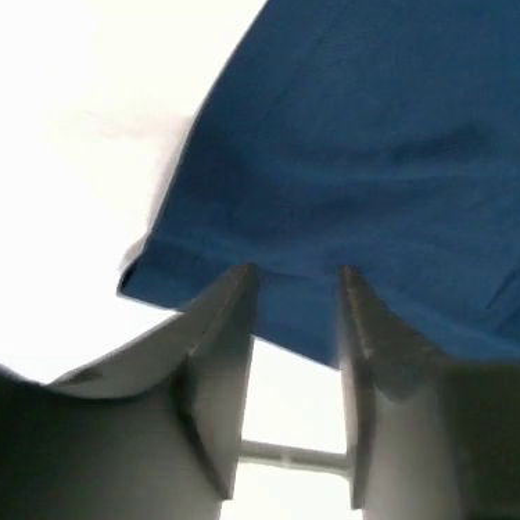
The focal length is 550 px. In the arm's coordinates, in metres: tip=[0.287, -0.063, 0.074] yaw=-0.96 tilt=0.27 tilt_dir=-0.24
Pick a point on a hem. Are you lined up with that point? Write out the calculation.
Hem: at (193, 258)
Going straight down, the gripper lands at: (264, 147)
Offset right in the image ≈ -0.034 m
Offset up in the image ≈ -0.052 m
Image right, in the arm's axes = (cos(yaw), sin(yaw)) = (cos(-0.96), sin(-0.96)) = (0.574, -0.819)
Image up, in the arm's axes = (-sin(yaw), cos(yaw)) = (0.819, 0.574)
Move = offset right * image right + offset up * image up = -0.034 * (0.574, -0.819) + (-0.052) * (0.819, 0.574) = (-0.062, -0.002) m
Target = tip + move = (0.287, -0.063) + (-0.062, -0.002) = (0.225, -0.065) m
Length of the move = sqrt((-0.062)^2 + (-0.002)^2) = 0.062 m
Lined up (within 0.02 m)? 0.062 >= 0.02, so no
